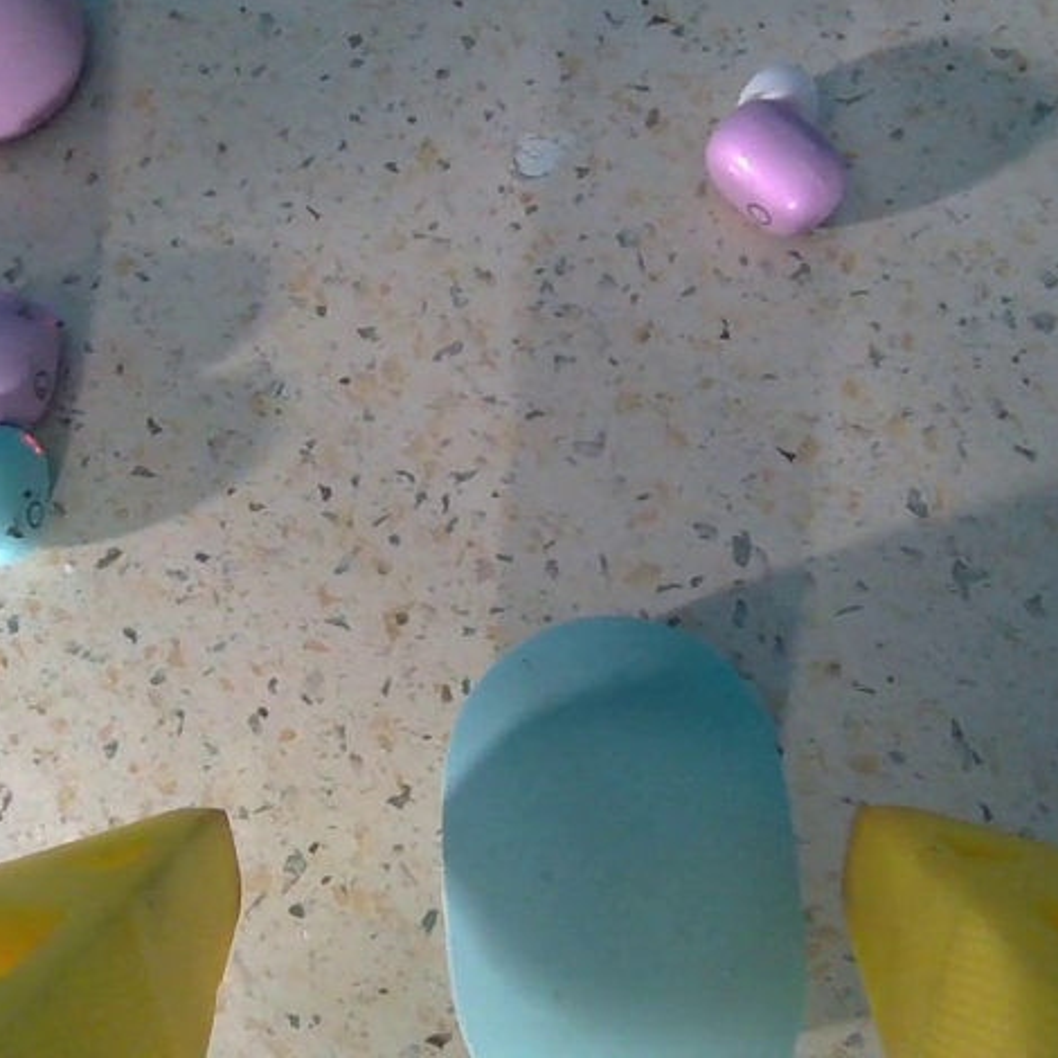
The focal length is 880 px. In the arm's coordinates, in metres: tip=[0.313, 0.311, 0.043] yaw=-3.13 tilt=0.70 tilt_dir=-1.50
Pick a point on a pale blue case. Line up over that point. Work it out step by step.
Pale blue case: at (617, 746)
Going straight down, the gripper lands at: (540, 848)
Error right in the image ≈ 0.008 m
Error up in the image ≈ 0.011 m
Image right, in the arm's axes = (cos(yaw), sin(yaw)) = (cos(-3.13), sin(-3.13)) = (-1.000, -0.012)
Image up, in the arm's axes = (-sin(yaw), cos(yaw)) = (0.012, -1.000)
Move = error right * image right + error up * image up = 0.008 * (-1.000, -0.012) + 0.011 * (0.012, -1.000) = (-0.008, -0.011) m
New position = tip + move = (0.313, 0.311) + (-0.008, -0.011) = (0.305, 0.300) m
Length of the move = sqrt((-0.008)^2 + (-0.011)^2) = 0.014 m
Lined up to begin with (within 0.02 m)? 0.014 < 0.02, so yes
